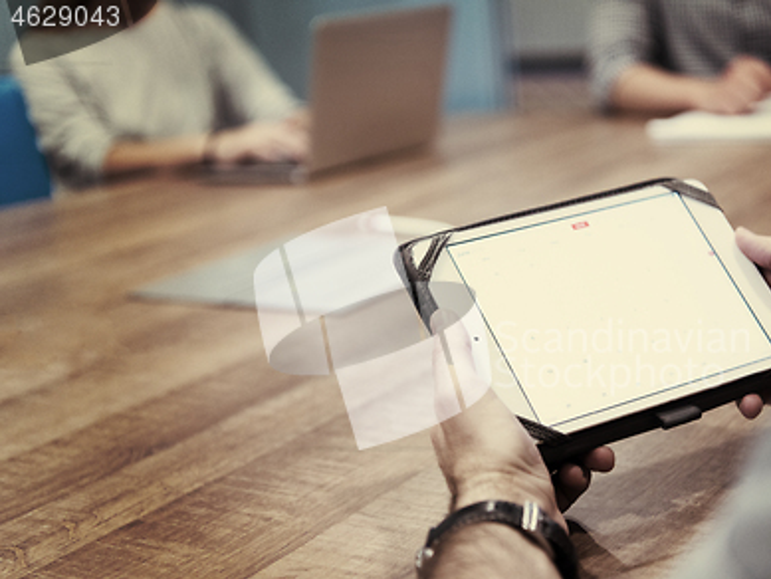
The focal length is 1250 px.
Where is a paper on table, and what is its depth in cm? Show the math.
Location: (314, 272)
Edge pixels: (135, 292), (448, 225)
Apparent size = sqrt((448 - 135)**2 + (292 - 225)**2) = 320 px
True size ~ 26.7 cm
Depth = focal length * true size / apparent size = 1250 * 26.7 / 320 = 104.3 cm
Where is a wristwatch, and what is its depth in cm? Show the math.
Location: (520, 522)
Edge pixels: (431, 528), (573, 548)
Apparent size = sqrt((573 - 431)**2 + (548 - 528)**2) = 143 px
True size ~ 7.2 cm
Depth = focal length * true size / apparent size = 1250 * 7.2 / 143 = 62.9 cm
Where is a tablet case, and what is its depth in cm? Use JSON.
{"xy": [633, 421], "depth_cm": 68.7}
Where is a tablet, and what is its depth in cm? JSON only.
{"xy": [607, 310], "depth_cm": 71.0}
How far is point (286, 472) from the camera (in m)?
0.746
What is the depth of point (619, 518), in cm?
68.0
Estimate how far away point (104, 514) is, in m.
0.718
